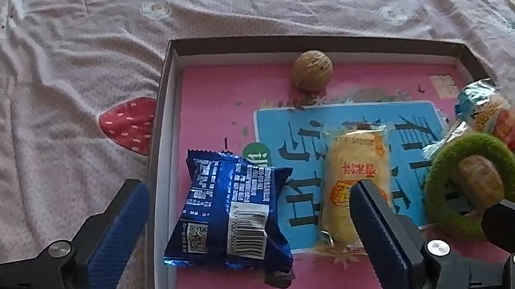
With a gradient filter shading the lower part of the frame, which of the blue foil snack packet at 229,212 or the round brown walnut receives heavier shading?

the blue foil snack packet

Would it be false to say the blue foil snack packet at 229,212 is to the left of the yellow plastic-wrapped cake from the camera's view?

no

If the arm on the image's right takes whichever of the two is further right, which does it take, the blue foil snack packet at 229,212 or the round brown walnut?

the round brown walnut

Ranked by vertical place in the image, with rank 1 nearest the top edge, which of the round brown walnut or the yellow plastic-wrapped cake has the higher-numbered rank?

the yellow plastic-wrapped cake

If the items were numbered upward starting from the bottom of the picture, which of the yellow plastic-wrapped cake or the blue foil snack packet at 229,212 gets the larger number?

the yellow plastic-wrapped cake

